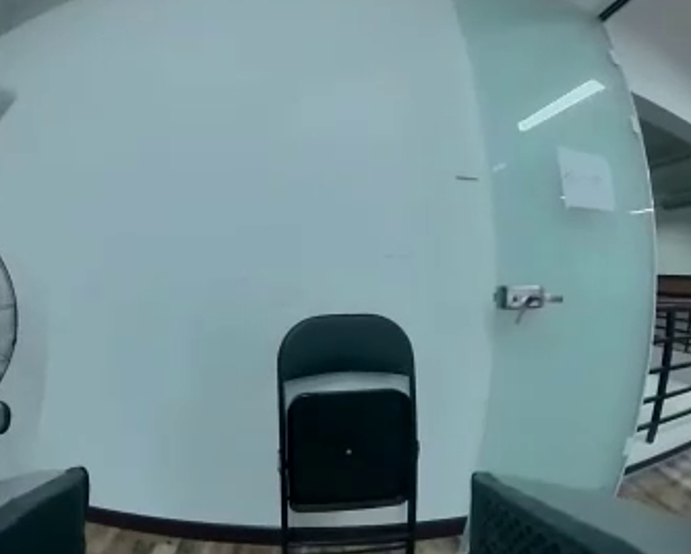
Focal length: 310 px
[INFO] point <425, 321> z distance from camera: 43.2 in
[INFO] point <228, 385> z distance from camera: 38.9 in
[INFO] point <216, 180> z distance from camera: 39.5 in
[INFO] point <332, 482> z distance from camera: 35.9 in
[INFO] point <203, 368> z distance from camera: 38.5 in
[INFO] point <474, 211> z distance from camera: 44.6 in
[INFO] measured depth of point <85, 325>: 35.8 in
